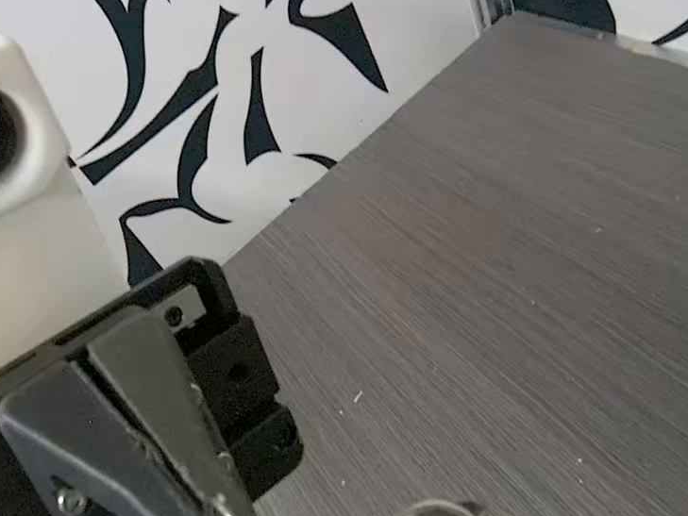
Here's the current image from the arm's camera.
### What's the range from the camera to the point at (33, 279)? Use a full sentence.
In this image, the depth of the point at (33, 279) is roughly 15.2 cm.

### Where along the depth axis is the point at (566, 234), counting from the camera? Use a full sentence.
The distance between the lens and the point at (566, 234) is 52.4 cm.

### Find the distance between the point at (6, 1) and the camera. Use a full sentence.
As far as I can tell, the point at (6, 1) is 52.7 cm from the camera.

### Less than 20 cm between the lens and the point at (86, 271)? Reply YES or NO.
YES

